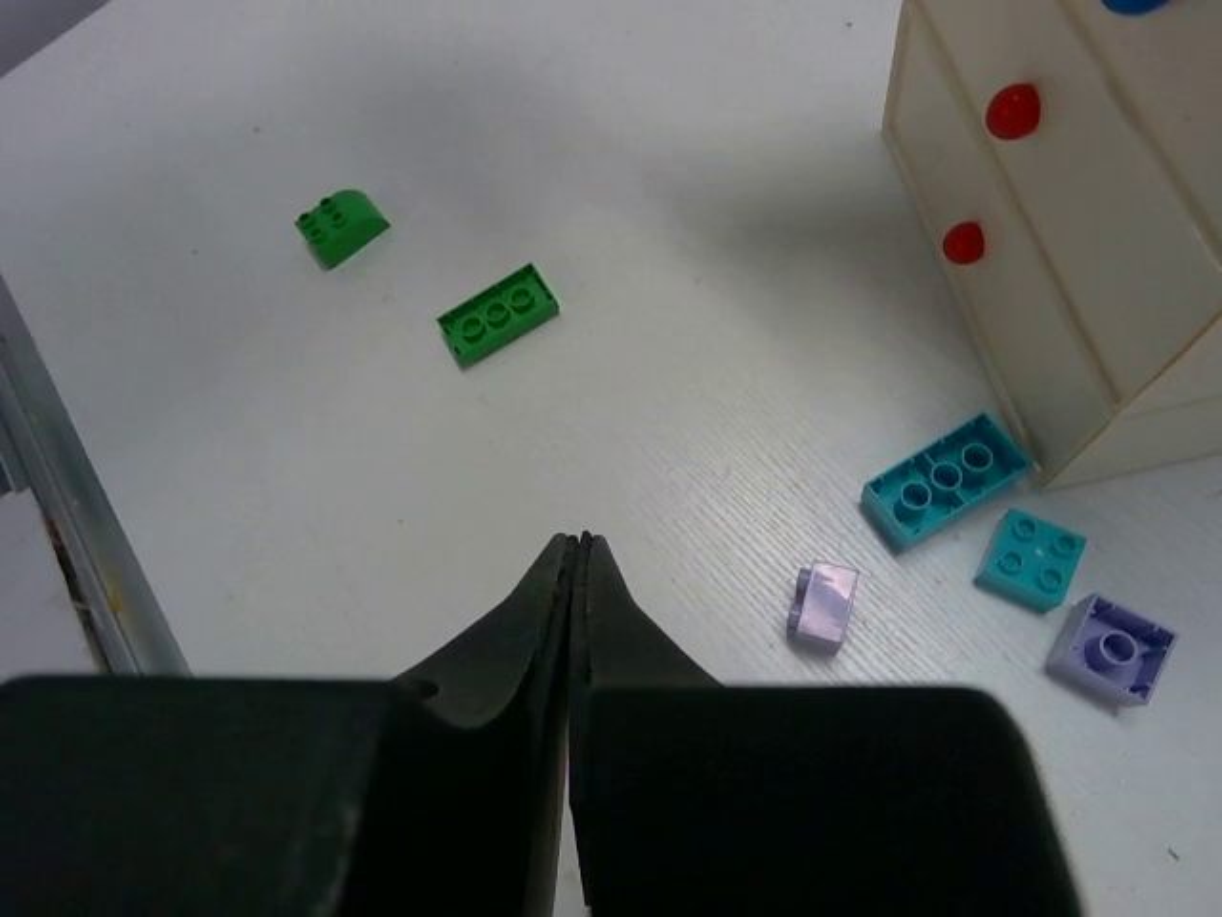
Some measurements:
Q1. To blur out the red knob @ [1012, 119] for privacy, which half of the image can stay sharp, left or right?
A1. Left.

Q2. Picture a shutter sliding down over the image from the top. Which gets covered first: the small lilac plastic brick @ [1110, 650] or the teal-blue plastic brick @ [974, 463]?
A2. The teal-blue plastic brick.

Q3. Suppose the small lilac plastic brick @ [1110, 650] exactly fills one box and the red knob exactly fills another. Which box holds the small lilac plastic brick @ [1110, 650], the smaller box or the bigger box?
A3. The bigger box.

Q4. From one position equally far from both, which of the small lilac plastic brick @ [1110, 650] or the red knob would still fit entirely in the frame at a tighter zoom?
A4. The red knob.

Q5. Which side of the small lilac plastic brick @ [1110, 650] would you tap to send it toward the middle of the picture, right or left?
A5. Right.

Q6. Which side of the photo is the small lilac plastic brick @ [1110, 650] on, right or left?
A6. Right.

